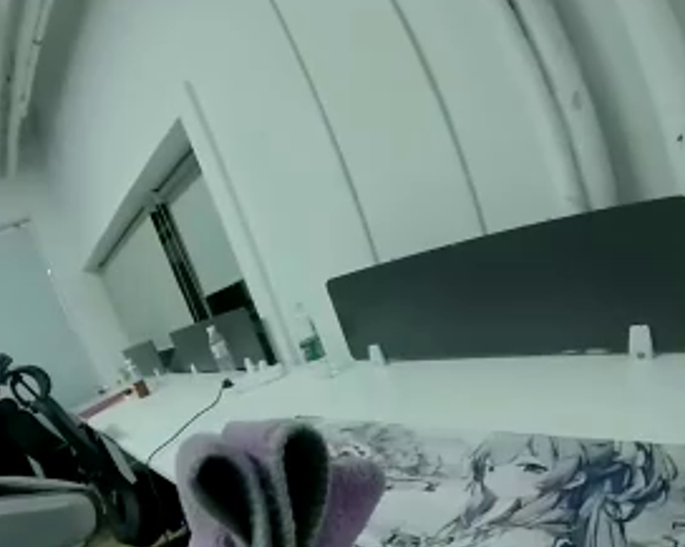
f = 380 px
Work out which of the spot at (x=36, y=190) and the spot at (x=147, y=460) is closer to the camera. The nearer one is the spot at (x=147, y=460).
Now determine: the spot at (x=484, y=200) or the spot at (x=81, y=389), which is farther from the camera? the spot at (x=81, y=389)
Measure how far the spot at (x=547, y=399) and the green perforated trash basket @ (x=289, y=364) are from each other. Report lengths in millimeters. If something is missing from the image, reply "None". None
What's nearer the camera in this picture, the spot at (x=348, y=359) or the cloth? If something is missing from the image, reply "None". The cloth sits closer.
